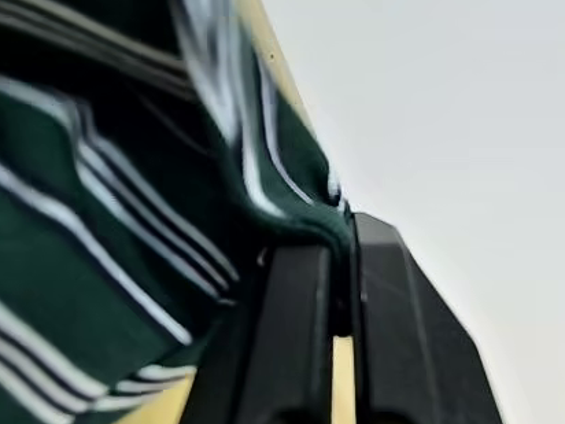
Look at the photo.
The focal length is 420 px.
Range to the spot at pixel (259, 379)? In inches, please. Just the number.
2.3

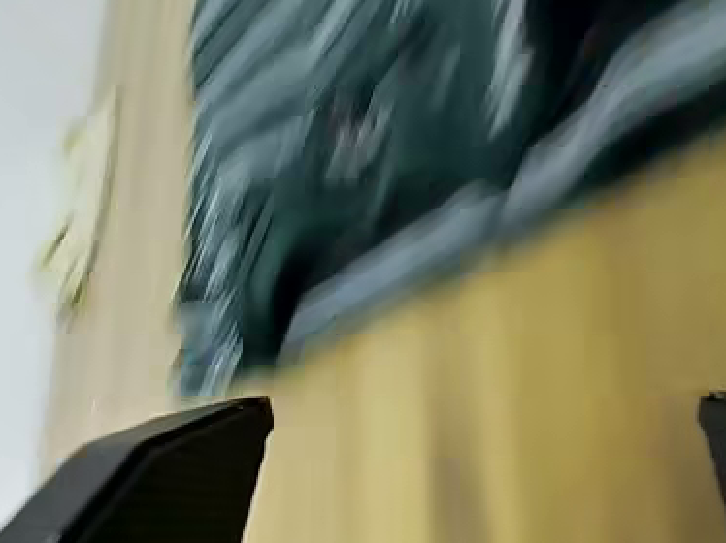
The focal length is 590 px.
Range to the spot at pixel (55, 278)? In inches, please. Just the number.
25.8

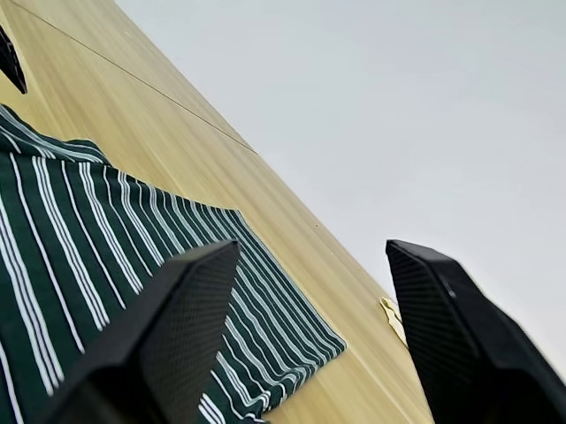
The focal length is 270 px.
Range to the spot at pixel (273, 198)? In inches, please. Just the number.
26.1

